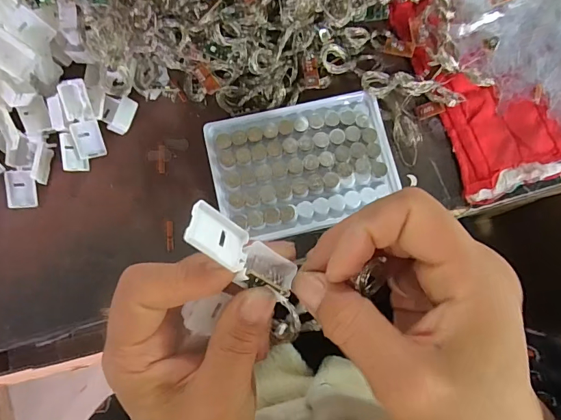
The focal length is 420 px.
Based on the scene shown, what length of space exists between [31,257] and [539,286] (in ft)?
3.18

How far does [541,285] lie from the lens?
35.67 inches

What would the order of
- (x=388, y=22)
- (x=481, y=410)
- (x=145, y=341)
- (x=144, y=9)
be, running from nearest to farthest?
(x=481, y=410) → (x=145, y=341) → (x=144, y=9) → (x=388, y=22)

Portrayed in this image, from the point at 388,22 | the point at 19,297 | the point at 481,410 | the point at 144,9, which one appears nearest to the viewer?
the point at 481,410

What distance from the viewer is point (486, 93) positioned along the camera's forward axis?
33.0 centimetres

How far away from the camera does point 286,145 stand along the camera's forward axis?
30.4 cm

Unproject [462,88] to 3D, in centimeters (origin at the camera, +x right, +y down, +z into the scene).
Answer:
(14.0, -9.4, 32.7)

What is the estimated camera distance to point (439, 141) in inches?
12.88

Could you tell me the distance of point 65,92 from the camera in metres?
0.30

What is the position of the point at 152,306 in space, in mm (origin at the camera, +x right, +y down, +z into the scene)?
(-51, 38, 164)

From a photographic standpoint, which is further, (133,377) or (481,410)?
(133,377)

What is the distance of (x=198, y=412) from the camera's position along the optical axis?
0.17m

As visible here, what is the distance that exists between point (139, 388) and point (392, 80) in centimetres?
26.7

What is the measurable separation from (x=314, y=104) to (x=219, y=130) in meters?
0.07

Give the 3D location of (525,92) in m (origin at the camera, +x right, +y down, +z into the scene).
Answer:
(0.190, -0.091, 0.328)

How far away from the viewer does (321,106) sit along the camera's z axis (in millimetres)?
320

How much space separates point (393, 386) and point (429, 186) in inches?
7.87

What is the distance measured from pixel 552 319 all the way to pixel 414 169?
78.6 cm

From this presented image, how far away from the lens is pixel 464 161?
1.042 ft

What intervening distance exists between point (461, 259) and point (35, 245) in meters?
0.30

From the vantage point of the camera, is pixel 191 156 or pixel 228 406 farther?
pixel 191 156

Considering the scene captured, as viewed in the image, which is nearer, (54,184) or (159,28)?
(159,28)

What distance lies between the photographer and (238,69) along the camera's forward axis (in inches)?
12.50
